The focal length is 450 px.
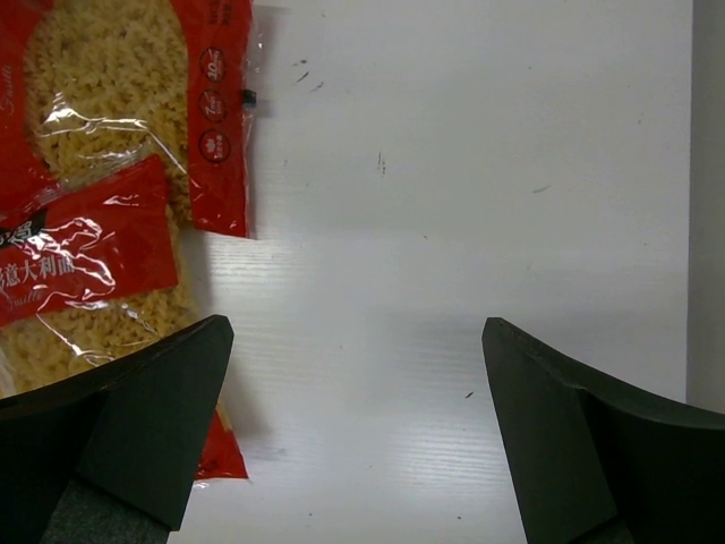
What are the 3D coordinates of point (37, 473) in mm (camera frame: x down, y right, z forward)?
(31, -50, 66)

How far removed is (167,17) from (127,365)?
28.3cm

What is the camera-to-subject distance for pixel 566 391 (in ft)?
0.277

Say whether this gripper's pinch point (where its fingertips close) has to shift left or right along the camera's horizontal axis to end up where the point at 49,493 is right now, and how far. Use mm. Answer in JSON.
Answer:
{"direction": "left", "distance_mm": 45}

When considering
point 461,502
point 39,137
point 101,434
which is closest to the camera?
point 101,434

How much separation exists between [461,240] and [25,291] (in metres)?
0.292

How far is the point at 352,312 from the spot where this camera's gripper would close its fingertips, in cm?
18.4

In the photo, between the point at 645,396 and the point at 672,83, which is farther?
the point at 672,83

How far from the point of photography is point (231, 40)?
29.8cm

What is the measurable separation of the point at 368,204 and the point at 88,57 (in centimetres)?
21.0

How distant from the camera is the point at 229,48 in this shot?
29.8 centimetres

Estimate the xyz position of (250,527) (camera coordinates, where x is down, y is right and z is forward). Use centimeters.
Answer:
(19.4, -9.1, 33.0)

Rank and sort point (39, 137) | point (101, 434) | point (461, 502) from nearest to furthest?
point (101, 434) → point (39, 137) → point (461, 502)

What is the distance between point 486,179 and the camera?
333 mm

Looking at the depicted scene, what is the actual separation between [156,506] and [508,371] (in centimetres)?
9.3

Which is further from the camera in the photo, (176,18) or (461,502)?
(461,502)

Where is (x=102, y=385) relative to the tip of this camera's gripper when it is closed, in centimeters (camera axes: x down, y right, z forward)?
(0.4, -4.8, -6.2)

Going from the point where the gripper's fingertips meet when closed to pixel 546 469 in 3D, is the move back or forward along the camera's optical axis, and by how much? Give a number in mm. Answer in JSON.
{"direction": "back", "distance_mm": 55}

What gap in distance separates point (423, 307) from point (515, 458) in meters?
0.217

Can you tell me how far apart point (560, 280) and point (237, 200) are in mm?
245

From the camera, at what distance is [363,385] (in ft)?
1.087

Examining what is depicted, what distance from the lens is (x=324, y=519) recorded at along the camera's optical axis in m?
0.330

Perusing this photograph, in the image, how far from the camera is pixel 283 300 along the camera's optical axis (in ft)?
1.089

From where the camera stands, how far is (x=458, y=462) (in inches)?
13.02

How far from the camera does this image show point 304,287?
332mm

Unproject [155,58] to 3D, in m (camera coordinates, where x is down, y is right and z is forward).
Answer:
(-0.140, -0.144, 0.292)
